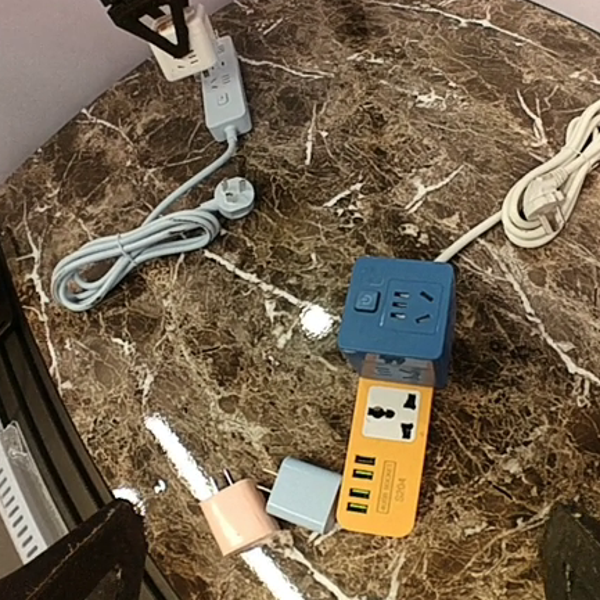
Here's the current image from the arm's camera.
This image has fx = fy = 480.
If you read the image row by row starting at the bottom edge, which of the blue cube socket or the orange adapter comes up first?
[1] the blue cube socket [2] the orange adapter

2

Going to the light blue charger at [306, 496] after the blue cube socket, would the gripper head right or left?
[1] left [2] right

1

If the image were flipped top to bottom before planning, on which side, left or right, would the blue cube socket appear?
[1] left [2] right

2

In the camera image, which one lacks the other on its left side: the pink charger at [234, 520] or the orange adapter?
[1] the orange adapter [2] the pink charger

2

